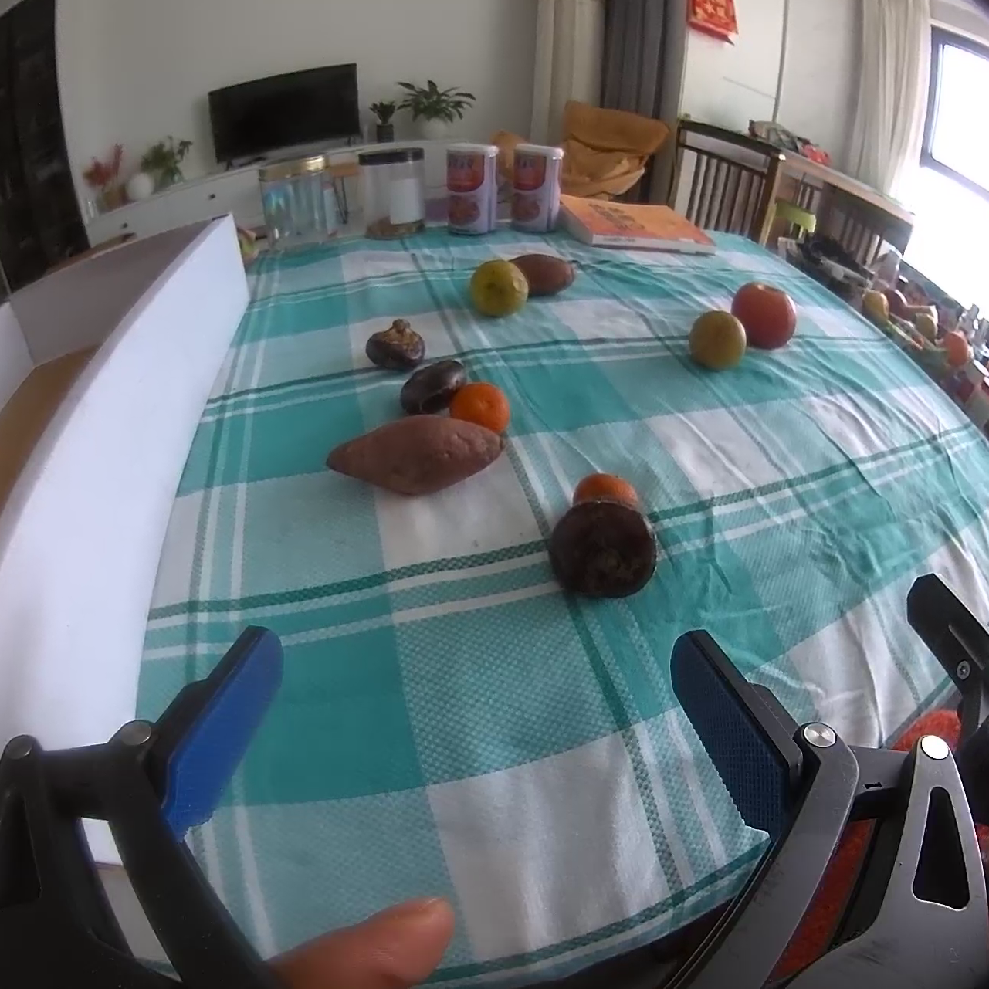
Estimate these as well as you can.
(1) If I put my fingers on the right side of the brown oblong fruit near <421, 454>, from the camera's view, are they between the brown oblong fruit near <421, 454> and the orange book?
A. yes B. no
Solution: A
(2) Supposing the image were spun a quarter turn four times, would the orange book lie to the right or left of the brown oblong fruit near <421, 454>?
A. right B. left
Solution: A
(3) If both were identical tools, which would look smaller to this wrist camera, the orange book or the brown oblong fruit near <421, 454>?
A. the orange book B. the brown oblong fruit
Solution: A
